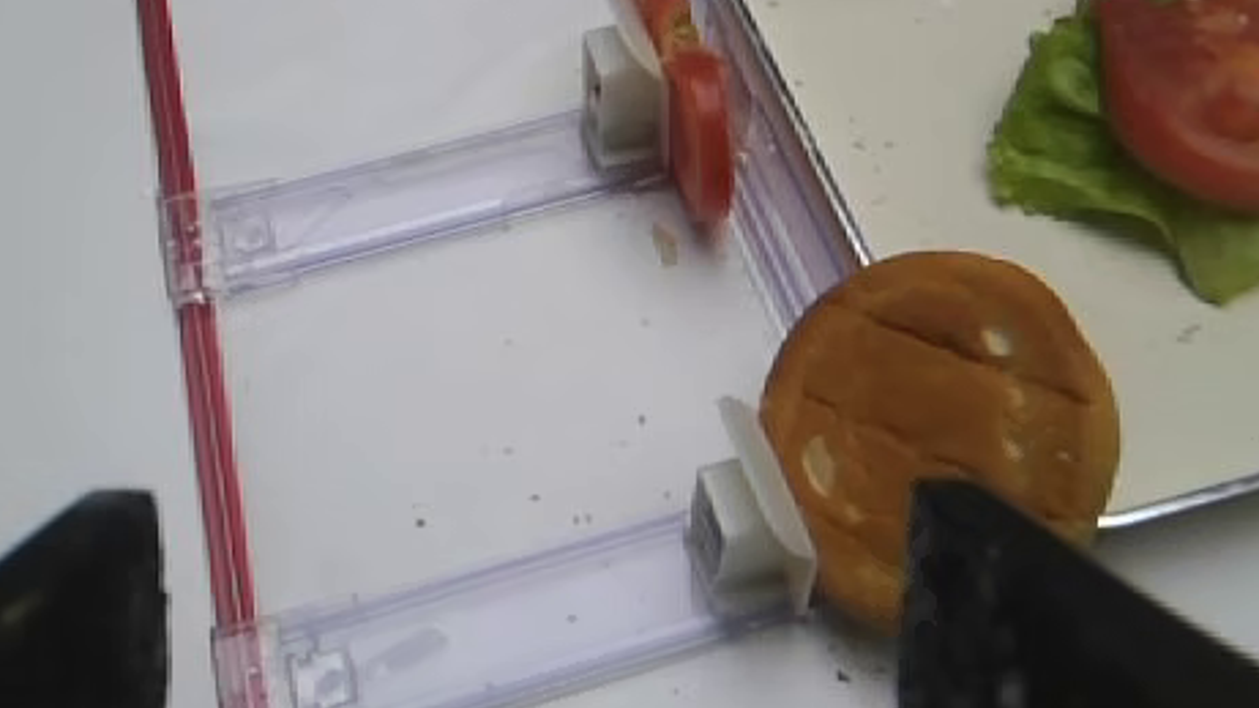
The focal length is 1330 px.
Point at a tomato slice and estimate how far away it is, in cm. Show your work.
Pixel: (700, 151)
Opposite edges: (696, 47), (702, 225)
Apparent span = √((702 - 696)² + (225 - 47)²) = 178 px
Physical span ≈ 4.8 cm
Distance from the camera = focal length · physical span / apparent span = 1330 · 4.8 / 178 = 35.9 cm
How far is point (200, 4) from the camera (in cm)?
46.5
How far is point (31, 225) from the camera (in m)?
0.416
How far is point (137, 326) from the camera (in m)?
0.393
